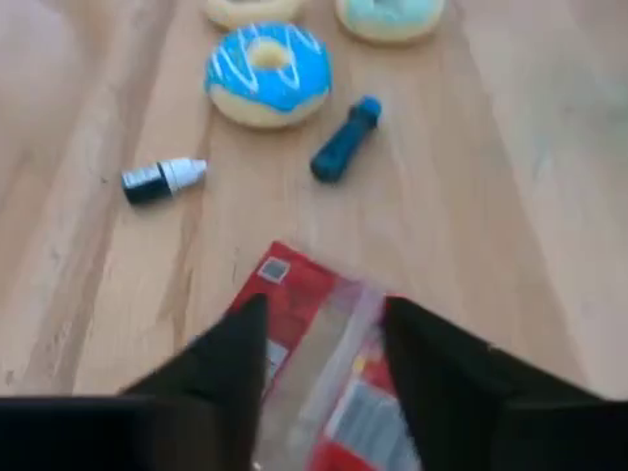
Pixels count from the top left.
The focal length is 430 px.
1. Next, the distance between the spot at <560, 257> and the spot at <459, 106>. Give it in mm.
119
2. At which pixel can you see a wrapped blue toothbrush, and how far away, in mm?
Not found.
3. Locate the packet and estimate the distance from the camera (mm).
<305, 291>, 216 millimeters
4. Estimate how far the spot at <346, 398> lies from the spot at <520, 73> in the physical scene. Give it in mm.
262
